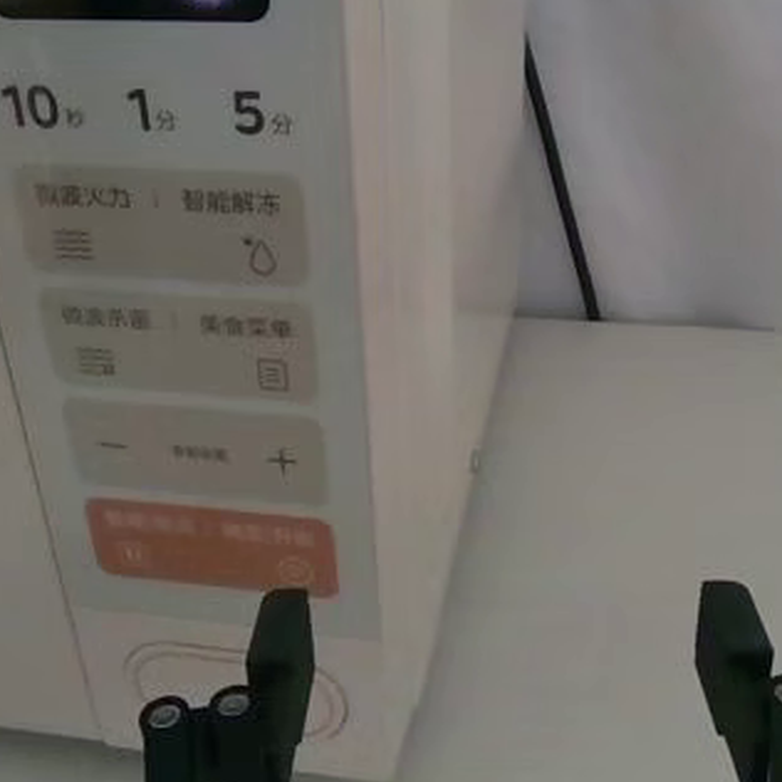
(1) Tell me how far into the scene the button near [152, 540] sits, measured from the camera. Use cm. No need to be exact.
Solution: 22
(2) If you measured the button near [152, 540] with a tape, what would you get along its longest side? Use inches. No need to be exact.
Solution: 2
